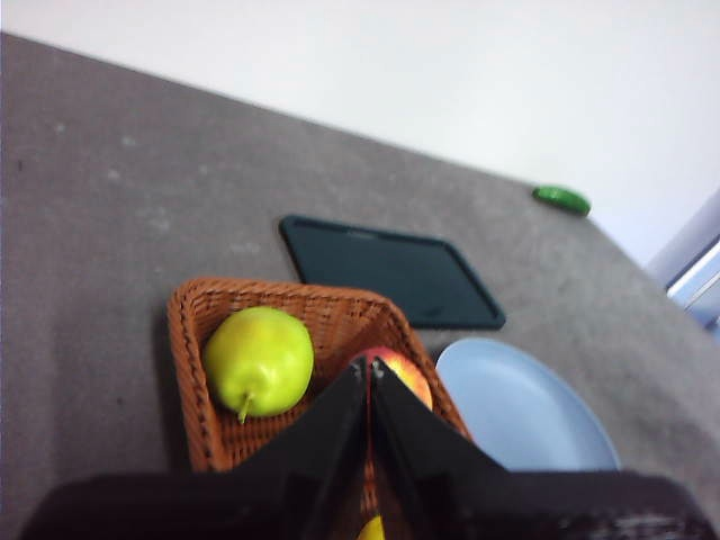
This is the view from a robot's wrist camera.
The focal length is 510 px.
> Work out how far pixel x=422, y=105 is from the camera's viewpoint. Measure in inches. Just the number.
35.7
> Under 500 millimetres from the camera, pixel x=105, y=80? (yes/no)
no
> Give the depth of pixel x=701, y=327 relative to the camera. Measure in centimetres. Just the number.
95.9
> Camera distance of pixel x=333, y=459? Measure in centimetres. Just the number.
8.3
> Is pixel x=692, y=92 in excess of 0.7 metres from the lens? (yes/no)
yes
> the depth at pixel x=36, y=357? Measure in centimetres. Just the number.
33.1
